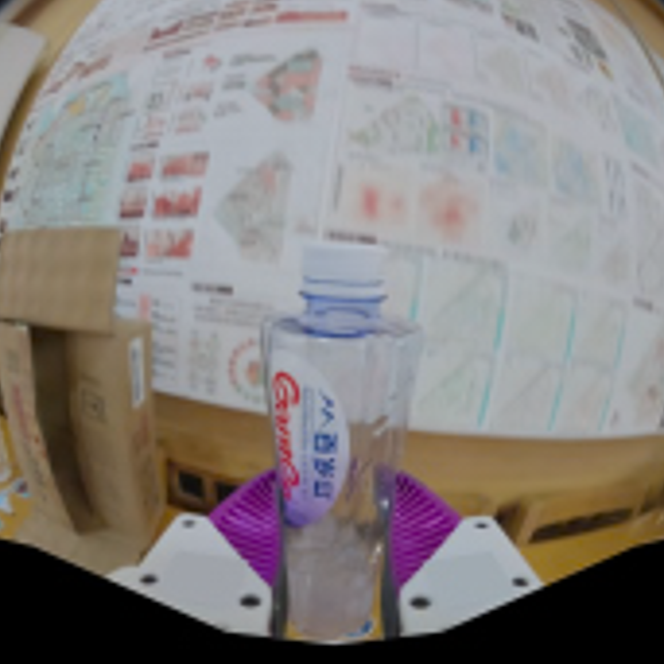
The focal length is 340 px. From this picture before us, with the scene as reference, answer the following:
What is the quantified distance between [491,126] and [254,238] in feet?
1.23

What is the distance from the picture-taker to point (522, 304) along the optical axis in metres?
0.41

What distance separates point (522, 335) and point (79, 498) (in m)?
0.71

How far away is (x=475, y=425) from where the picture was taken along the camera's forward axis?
16.95 inches

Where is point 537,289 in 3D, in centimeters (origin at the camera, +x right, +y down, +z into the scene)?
(28.2, -6.0, 40.3)

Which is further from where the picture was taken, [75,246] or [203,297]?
[203,297]

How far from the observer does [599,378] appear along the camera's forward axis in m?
0.41

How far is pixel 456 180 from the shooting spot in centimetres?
39.7

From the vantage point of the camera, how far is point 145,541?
338 mm

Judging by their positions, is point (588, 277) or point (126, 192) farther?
point (126, 192)

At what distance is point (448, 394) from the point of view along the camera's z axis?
42.9 cm

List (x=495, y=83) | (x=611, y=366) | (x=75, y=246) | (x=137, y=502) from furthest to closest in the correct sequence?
(x=611, y=366) > (x=495, y=83) > (x=137, y=502) > (x=75, y=246)

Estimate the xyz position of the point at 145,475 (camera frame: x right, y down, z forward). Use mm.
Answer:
(-240, 184, 360)

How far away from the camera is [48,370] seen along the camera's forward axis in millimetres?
343

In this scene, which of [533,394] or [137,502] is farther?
[533,394]

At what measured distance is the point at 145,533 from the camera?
336mm

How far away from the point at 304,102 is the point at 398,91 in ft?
0.44

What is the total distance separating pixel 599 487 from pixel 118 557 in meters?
0.81

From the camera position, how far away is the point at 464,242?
0.41m

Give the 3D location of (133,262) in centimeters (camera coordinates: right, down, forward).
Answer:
(-29.9, -10.6, 44.3)

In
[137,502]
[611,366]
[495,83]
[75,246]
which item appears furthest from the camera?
[611,366]

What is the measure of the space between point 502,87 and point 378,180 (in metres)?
0.28

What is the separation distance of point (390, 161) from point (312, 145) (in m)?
0.10
